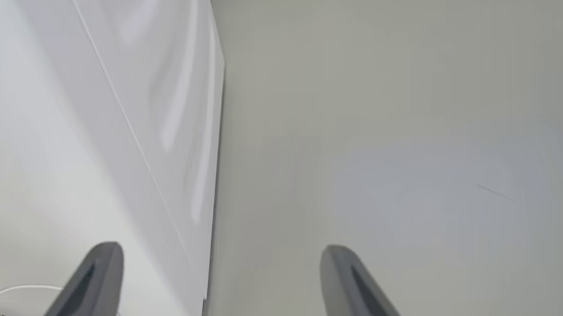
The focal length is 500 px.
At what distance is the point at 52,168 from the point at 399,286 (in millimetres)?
304

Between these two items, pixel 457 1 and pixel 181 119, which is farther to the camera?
pixel 457 1

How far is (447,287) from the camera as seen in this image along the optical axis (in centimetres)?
42.6

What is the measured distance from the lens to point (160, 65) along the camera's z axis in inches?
14.37

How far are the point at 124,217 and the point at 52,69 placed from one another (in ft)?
0.327

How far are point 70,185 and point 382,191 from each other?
0.328 m

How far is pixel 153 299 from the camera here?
342 millimetres

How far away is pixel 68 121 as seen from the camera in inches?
8.65

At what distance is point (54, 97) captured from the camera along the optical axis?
210 millimetres

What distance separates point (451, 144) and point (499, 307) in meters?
0.177

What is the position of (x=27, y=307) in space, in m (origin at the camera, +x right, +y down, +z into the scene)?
(-0.192, 0.114, 0.353)

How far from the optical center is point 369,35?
0.674 metres

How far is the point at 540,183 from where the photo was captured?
1.584 feet

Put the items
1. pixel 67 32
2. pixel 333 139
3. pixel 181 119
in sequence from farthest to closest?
pixel 333 139 → pixel 181 119 → pixel 67 32

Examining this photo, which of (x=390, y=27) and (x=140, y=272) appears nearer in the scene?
(x=140, y=272)

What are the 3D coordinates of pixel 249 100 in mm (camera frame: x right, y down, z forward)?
(-40, -73, 629)

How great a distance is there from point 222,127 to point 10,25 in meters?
0.421

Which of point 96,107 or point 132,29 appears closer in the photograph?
point 96,107

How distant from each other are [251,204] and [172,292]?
187 millimetres

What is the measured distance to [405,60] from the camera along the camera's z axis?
2.061ft

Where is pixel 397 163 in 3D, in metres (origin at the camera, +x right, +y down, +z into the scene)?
(0.115, 0.005, 0.523)

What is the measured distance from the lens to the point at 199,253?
16.66 inches

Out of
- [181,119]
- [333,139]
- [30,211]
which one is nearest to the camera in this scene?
[30,211]
